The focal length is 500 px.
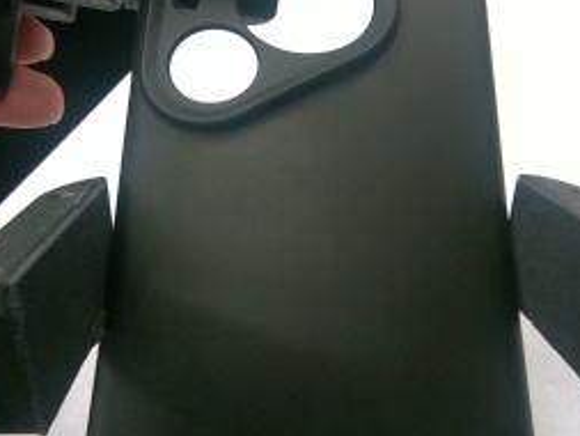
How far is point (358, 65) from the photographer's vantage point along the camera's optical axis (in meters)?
0.092

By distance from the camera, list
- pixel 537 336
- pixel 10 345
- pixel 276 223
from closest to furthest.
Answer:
pixel 10 345 → pixel 276 223 → pixel 537 336

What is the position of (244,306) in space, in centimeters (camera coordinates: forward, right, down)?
(7.6, -0.7, 1.3)

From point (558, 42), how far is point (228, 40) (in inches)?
8.00

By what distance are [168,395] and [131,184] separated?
0.035 metres

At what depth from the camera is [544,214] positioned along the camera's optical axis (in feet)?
0.269

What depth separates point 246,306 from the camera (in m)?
0.076

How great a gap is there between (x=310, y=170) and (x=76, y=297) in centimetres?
4.2

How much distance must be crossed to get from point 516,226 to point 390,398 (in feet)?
0.127

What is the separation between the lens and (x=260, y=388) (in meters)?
0.073

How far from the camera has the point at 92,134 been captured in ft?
1.292

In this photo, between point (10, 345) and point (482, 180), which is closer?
point (10, 345)

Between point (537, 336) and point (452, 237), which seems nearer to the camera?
point (452, 237)

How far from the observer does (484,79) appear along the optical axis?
0.096m

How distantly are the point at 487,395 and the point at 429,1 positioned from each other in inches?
2.96

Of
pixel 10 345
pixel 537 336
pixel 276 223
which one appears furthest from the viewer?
pixel 537 336

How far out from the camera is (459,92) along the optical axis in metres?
0.093

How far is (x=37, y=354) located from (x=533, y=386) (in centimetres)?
13.9

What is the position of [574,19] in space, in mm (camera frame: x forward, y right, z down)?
(241, 136, -95)

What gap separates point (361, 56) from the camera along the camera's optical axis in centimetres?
9.2

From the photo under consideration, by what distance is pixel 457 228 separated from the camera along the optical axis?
8.4 centimetres

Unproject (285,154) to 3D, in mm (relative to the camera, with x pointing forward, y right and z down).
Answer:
(86, -1, -11)
